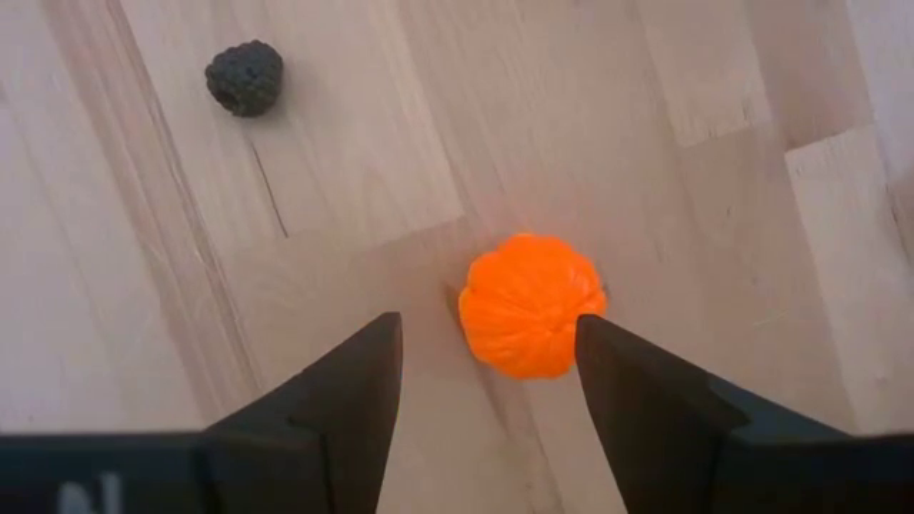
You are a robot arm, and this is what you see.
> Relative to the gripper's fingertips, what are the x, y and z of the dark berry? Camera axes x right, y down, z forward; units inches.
(-3.1, -3.0, 1.7)
